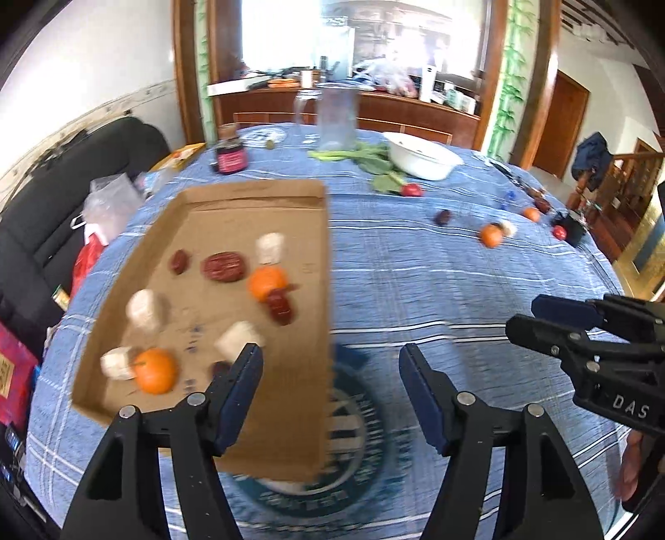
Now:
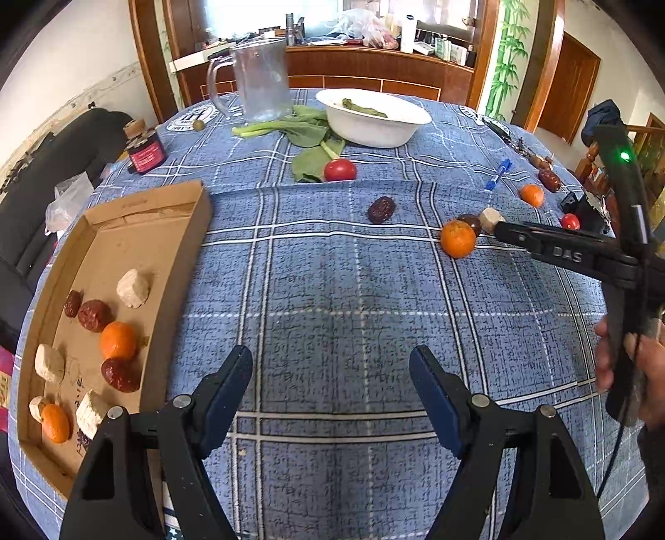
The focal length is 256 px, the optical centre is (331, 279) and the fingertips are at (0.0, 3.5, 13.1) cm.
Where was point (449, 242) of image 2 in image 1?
[487, 238]
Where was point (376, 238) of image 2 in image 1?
[444, 233]
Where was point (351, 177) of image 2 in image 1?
[419, 196]
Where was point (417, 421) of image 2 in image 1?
[496, 329]
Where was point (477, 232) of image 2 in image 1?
[502, 234]
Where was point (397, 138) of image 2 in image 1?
[441, 173]
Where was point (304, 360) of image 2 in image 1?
[425, 293]
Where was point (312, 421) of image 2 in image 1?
[444, 326]
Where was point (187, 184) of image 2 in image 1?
[310, 181]
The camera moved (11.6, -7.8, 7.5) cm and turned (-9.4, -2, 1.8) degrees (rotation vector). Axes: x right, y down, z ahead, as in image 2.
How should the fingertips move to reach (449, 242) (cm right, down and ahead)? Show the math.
Same point in image 1: (487, 238)
Lens distortion: too large to triangulate
Estimated depth: about 18.9 cm
Right of the camera: about 9.6 cm
Down from the camera: about -3.0 cm
Offset = (right, down, depth) - fingertips = (9.6, -3.0, 18.9) - (0.0, 3.5, 13.1) = (9.6, -6.5, 5.8) cm
Would closing now pinch that exact spot? no
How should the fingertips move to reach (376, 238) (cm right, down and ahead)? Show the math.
Same point in image 1: (444, 233)
Lens distortion: too large to triangulate
Estimated depth: about 21.2 cm
Right of the camera = (x - centre x) * depth / focal length = (376 - 331) * 21.2 / 256 = 3.7 cm
Down from the camera = (y - centre y) * depth / focal length = (238 - 279) * 21.2 / 256 = -3.4 cm
Offset = (right, down, depth) - fingertips = (3.7, -3.4, 21.2) - (0.0, 3.5, 13.1) = (3.7, -6.9, 8.1) cm
Would closing now pinch that exact spot? no
